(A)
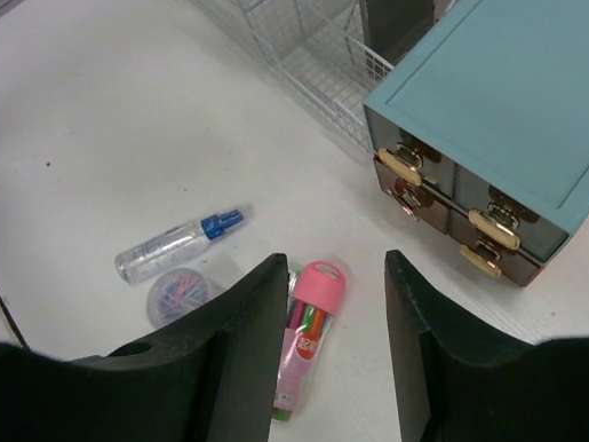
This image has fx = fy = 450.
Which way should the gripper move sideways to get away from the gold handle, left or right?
Left.
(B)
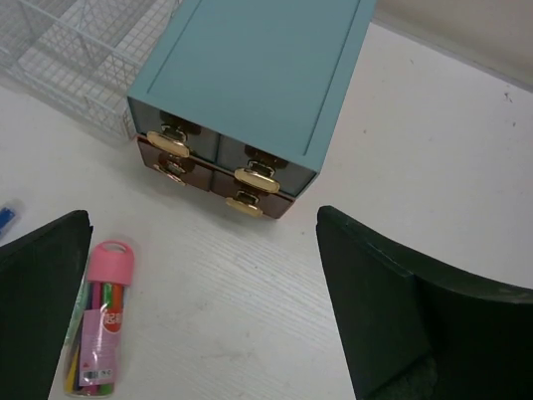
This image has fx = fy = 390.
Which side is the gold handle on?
Left.
